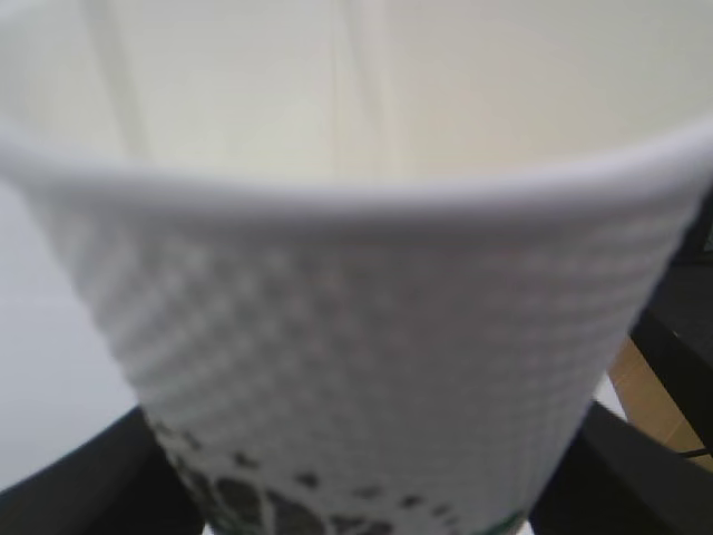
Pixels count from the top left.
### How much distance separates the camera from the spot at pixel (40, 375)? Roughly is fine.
31 cm

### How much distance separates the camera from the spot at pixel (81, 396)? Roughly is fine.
30 cm

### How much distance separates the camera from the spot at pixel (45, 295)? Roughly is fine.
37 cm

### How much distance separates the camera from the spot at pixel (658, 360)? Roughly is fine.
33 cm

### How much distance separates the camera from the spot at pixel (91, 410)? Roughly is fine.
29 cm

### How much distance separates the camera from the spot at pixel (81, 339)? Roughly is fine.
34 cm

